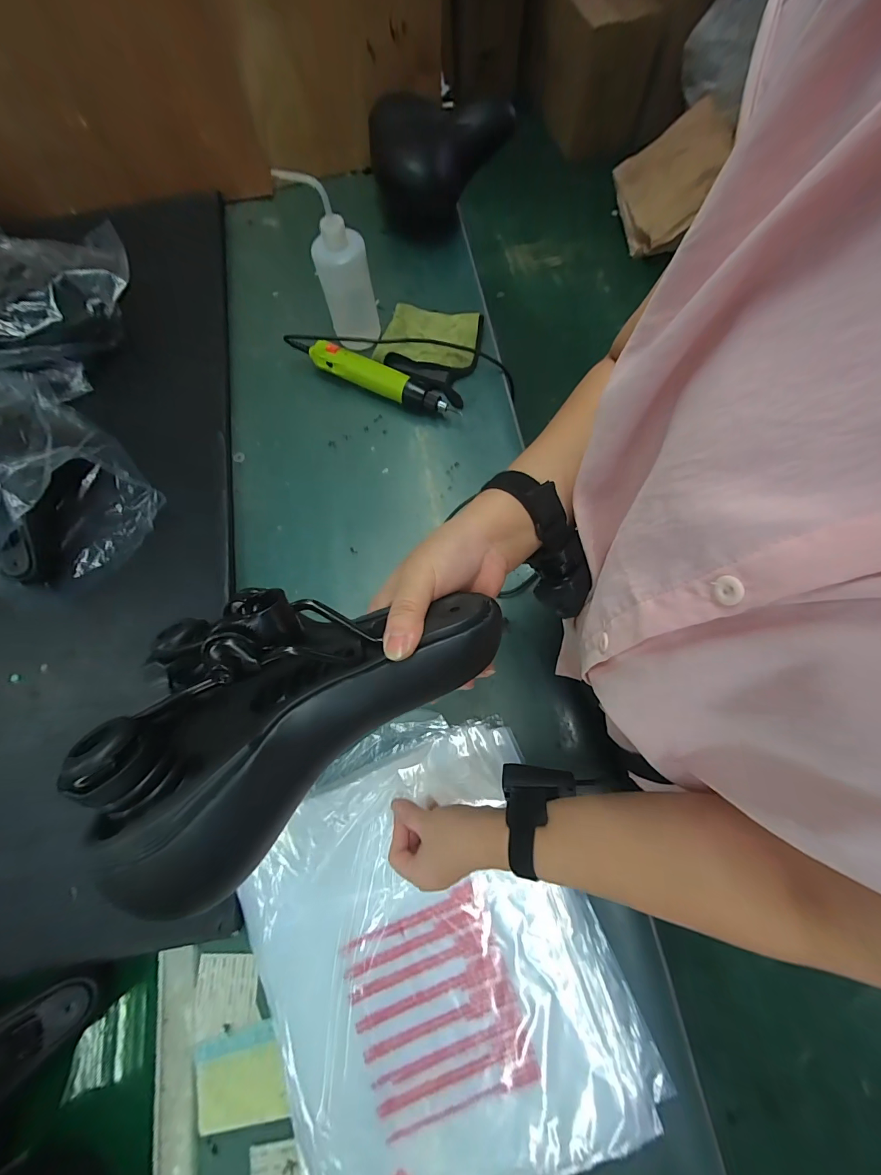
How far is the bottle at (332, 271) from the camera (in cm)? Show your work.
Edge pixels: (295, 171), (366, 349)
Physical span: about 27.8 cm
Span in pixels = sqrt((366 - 295)^2 + (349 - 171)^2) = 192 px
Focal length: about 390 px
Depth = focal length * physical span / span in pixels = 390 * 27.8 / 192 = 56.5 cm
